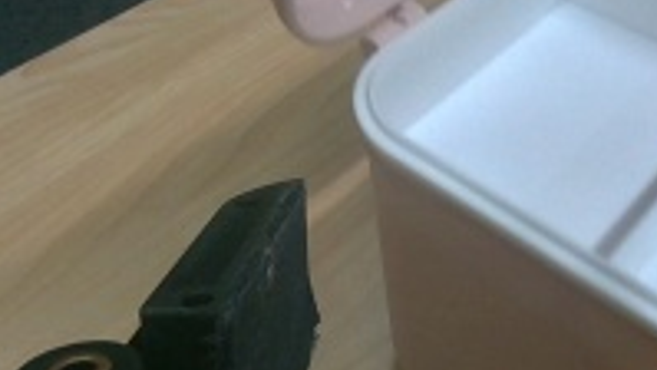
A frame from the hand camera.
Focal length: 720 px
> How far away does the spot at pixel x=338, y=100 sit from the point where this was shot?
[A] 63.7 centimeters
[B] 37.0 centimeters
B
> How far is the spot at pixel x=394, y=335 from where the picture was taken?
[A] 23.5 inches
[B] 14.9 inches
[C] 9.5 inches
C
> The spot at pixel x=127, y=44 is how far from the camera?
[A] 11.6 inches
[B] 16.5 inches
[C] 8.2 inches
B
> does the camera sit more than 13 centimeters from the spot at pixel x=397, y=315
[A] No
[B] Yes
B
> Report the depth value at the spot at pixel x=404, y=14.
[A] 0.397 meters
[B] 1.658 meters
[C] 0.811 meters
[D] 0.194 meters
D
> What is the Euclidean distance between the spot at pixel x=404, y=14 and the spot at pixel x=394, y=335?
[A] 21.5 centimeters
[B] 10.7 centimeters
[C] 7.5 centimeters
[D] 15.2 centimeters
B
